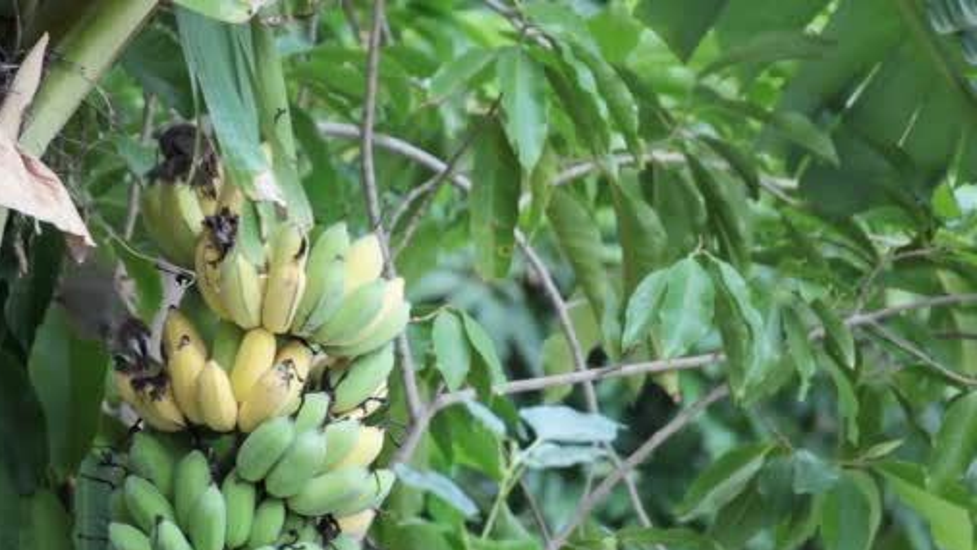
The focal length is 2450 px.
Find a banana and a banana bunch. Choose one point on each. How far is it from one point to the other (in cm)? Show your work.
Banana: pixel (323, 278), depth ≈ 268.3 cm
Banana bunch: pixel (246, 512), depth ≈ 263.3 cm
Gap across the image ≈ 26.5 cm
Depth gap = 268.3 - 263.3 = 5.0 cm
Total distance = √(gap across the image² + depth gap²) = √(26.5² + 5.0²) = 27.0 cm
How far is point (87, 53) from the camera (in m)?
2.628
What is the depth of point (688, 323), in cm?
301.0
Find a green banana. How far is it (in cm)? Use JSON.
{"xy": [329, 491], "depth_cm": 266.7}
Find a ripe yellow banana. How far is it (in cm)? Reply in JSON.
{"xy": [251, 361], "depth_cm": 267.7}
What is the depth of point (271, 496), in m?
2.670
